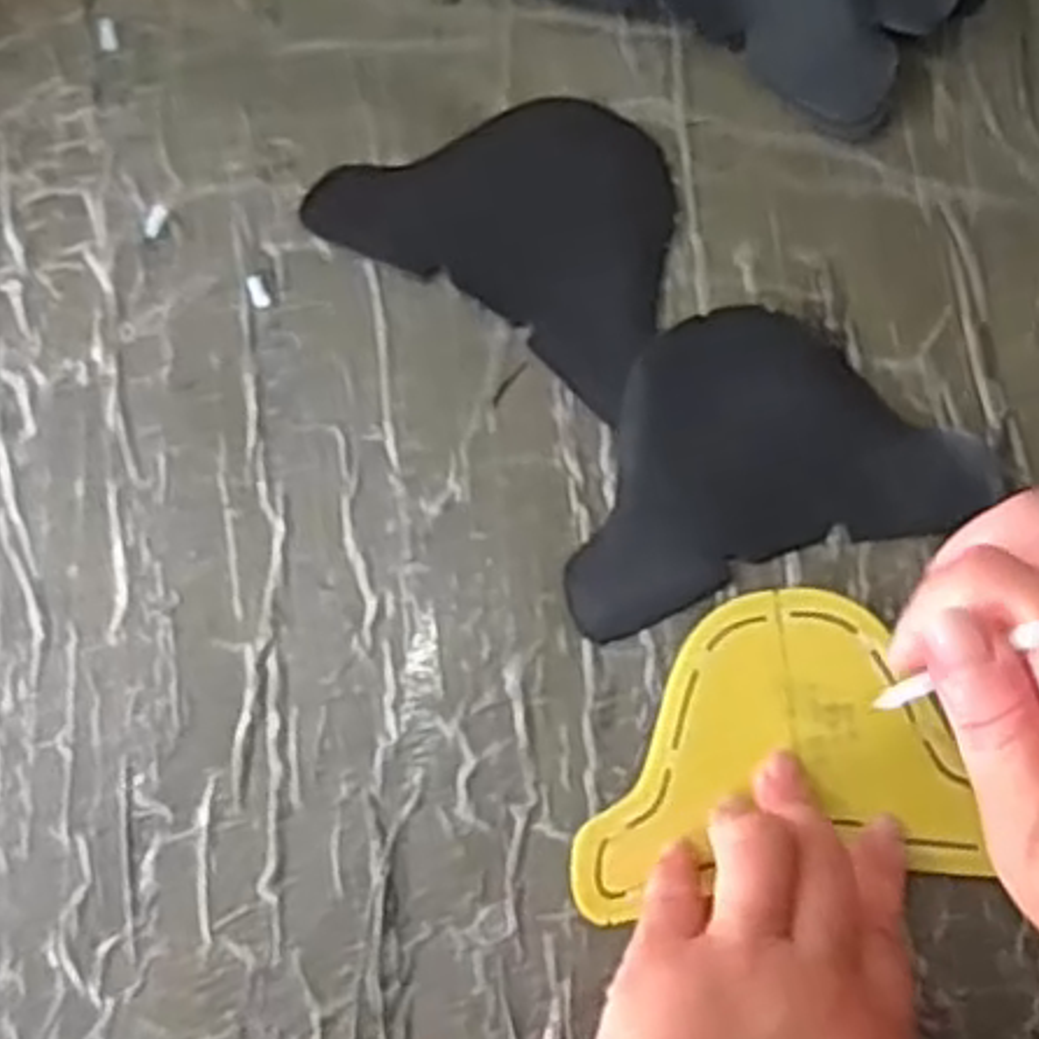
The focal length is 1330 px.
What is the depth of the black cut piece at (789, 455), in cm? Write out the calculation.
Edges: (567, 612), (1006, 472)
Real size ~ 14.9 cm
Size in pixels = sqrt((1006 - 567)**2 + (612 - 472)**2) = 461 px
Distance from the camera = focal length * real size / size in pixels = 1330 * 14.9 / 461 = 43.0 cm
